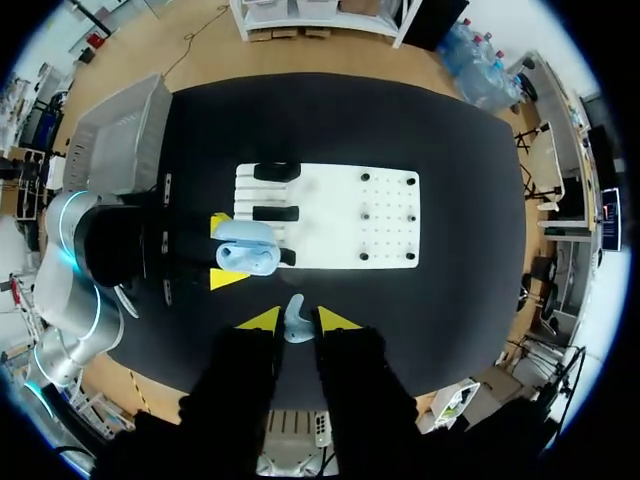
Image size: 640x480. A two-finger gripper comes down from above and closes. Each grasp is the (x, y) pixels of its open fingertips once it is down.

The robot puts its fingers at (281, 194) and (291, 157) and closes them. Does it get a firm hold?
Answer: Yes

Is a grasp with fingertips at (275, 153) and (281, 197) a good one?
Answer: Yes

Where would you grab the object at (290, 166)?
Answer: [[276, 190], [280, 160]]

